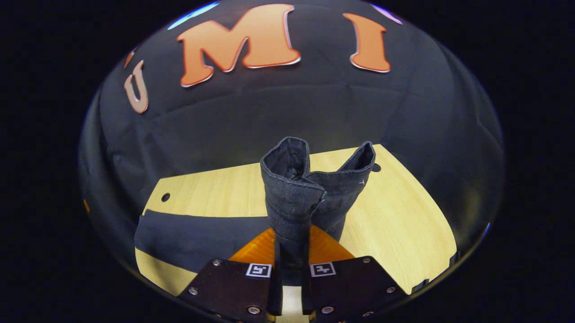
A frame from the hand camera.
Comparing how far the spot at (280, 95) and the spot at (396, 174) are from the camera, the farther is the spot at (396, 174).
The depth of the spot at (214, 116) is 38.7 cm.
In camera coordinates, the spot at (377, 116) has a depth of 45.9 cm.
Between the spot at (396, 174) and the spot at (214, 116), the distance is 67.7 cm.
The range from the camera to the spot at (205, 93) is 32.3 cm.
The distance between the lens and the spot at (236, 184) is 48.1 cm.
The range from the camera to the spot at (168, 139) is 41.1 cm.
